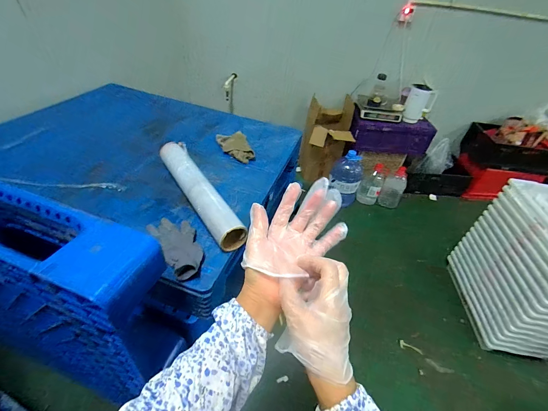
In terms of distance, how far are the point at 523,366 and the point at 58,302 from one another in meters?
2.199

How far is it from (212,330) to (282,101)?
8.799 feet

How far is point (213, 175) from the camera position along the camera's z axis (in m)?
1.076

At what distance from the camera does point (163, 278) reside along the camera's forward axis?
67.7 centimetres

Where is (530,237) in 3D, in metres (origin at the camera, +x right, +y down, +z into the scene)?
(1.254, 0.159, 1.318)

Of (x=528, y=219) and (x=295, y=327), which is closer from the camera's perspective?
(x=295, y=327)

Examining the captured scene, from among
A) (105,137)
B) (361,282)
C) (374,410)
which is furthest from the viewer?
(361,282)

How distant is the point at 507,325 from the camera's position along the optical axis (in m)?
1.400

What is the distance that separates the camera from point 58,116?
1.204 metres

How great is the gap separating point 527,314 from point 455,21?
2.105 meters

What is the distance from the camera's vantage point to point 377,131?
2.138 meters

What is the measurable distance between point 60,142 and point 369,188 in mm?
2120

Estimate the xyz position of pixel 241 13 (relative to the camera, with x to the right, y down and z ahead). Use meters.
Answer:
(-0.263, -1.554, 2.183)

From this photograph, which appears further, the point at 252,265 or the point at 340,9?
the point at 340,9

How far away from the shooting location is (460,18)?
2.052 metres

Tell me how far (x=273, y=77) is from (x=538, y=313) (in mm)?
2502

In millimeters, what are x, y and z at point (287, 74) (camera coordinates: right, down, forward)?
(132, -1253, 2568)

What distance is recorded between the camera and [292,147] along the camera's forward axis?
135.3cm

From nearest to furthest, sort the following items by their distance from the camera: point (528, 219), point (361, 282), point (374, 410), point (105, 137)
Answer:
point (374, 410) < point (105, 137) < point (528, 219) < point (361, 282)

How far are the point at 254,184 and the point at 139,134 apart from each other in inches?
24.00

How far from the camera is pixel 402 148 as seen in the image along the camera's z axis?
2.271m

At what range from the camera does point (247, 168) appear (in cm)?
113.8
